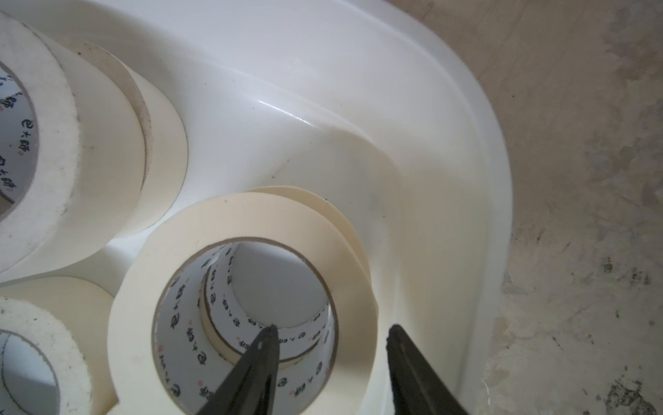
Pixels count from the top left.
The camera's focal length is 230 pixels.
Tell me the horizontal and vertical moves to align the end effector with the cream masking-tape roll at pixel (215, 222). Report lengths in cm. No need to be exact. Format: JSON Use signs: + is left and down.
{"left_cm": 5, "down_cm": -4}
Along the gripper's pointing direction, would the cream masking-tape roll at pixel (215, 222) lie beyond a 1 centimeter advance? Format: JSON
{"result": true}
